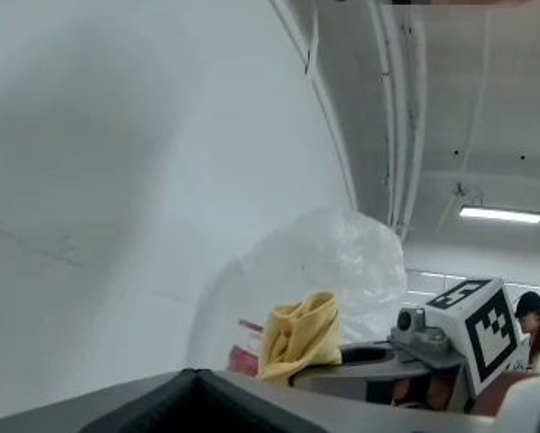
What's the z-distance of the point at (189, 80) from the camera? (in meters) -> 0.348m.
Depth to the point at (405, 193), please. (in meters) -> 2.743m.
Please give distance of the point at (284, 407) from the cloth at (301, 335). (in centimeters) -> 9.7cm.
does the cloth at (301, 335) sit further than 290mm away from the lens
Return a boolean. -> False
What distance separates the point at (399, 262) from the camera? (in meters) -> 0.344m.
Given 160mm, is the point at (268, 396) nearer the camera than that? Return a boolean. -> True
